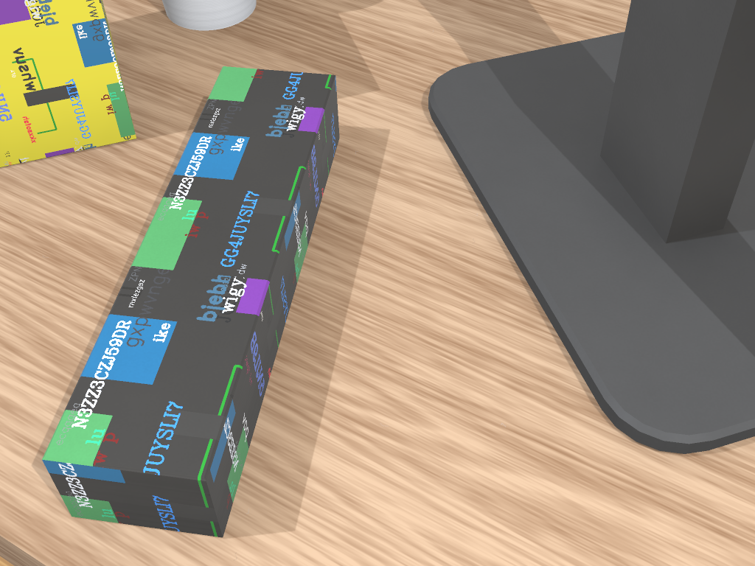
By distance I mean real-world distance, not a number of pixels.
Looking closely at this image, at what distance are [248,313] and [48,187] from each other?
0.485 feet

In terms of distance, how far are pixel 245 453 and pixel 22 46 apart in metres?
0.193

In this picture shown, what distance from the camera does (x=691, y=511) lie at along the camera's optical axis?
0.971 ft

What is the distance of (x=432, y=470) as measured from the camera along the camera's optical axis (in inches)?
12.12

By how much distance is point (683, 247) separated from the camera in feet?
1.181

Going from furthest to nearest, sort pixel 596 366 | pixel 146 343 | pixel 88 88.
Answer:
pixel 88 88 → pixel 596 366 → pixel 146 343

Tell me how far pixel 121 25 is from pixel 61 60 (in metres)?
0.111

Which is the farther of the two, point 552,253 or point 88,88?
point 88,88

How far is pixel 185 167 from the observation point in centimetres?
35.9

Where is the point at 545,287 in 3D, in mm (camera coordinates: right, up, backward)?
(62, -2, -348)

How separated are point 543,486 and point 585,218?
117 mm

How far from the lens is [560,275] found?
351 millimetres

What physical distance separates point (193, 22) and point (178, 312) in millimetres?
226

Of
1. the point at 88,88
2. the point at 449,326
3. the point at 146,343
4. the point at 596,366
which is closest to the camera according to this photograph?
the point at 146,343

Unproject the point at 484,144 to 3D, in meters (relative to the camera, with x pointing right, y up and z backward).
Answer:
(0.046, 0.059, -0.404)

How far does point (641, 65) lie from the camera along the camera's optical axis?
34.8cm

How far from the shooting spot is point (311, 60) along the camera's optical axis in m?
0.466

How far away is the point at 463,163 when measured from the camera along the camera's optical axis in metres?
0.401

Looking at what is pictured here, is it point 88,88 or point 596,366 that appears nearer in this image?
point 596,366

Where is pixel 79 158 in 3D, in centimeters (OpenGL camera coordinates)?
(-13.2, 5.5, -41.8)

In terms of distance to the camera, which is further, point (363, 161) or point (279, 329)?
point (363, 161)

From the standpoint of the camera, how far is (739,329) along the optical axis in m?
0.332

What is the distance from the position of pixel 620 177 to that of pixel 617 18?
14.0 cm
